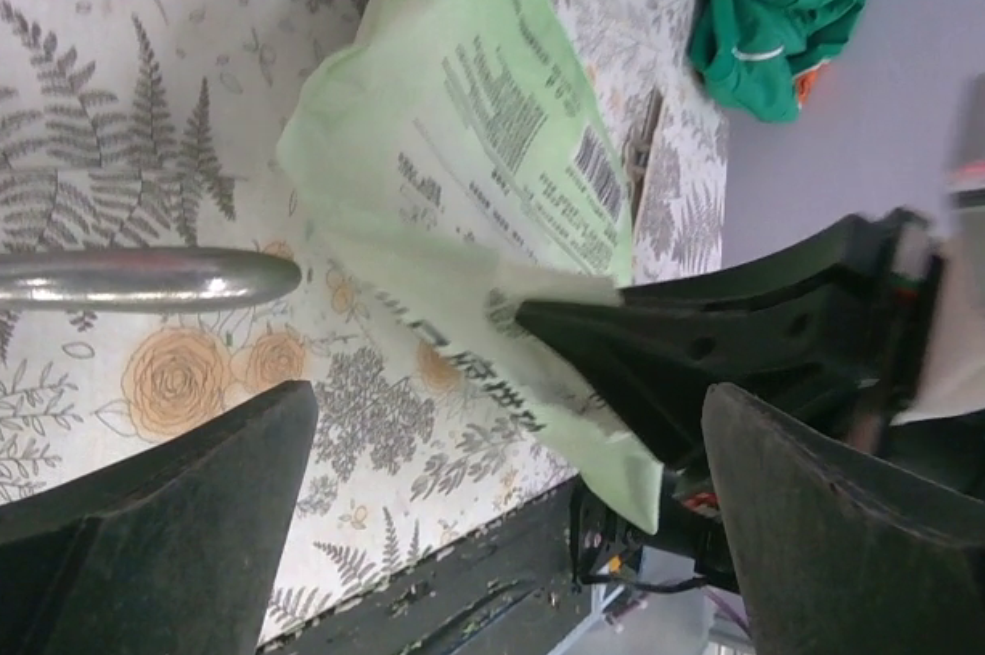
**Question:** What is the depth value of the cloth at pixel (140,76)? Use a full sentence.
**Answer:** Seen from the camera, the cloth at pixel (140,76) lies at a depth of 0.220 meters.

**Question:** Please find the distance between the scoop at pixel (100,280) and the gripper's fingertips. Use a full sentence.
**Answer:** The scoop at pixel (100,280) is located 0.113 meters from the end effector's fingertips.

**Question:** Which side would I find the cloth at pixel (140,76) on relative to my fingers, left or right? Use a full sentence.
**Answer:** In this image, the cloth at pixel (140,76) sits on the gripper's left.

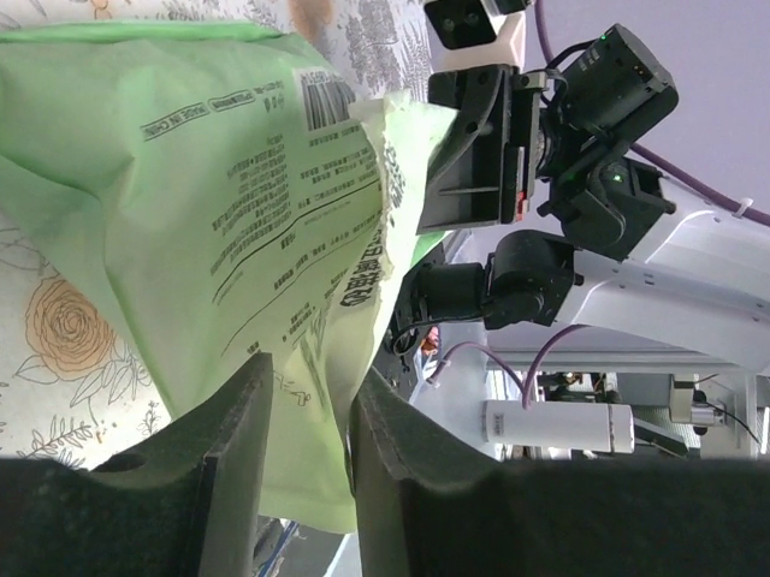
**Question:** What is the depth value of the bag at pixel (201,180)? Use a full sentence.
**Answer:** Seen from the camera, the bag at pixel (201,180) lies at a depth of 0.164 meters.

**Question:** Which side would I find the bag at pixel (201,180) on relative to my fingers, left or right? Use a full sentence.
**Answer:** In this image, the bag at pixel (201,180) sits on the gripper's left.

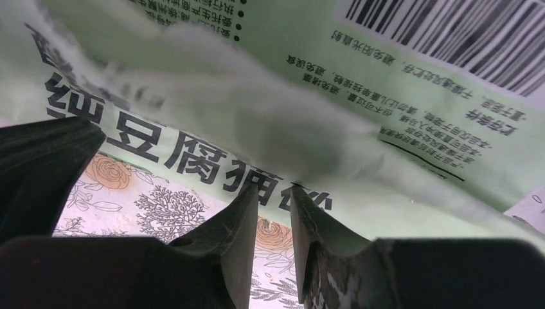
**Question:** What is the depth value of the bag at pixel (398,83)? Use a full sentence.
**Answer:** Seen from the camera, the bag at pixel (398,83) lies at a depth of 0.089 meters.

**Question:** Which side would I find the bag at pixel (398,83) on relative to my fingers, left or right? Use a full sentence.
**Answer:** In this image, the bag at pixel (398,83) sits on the gripper's right.

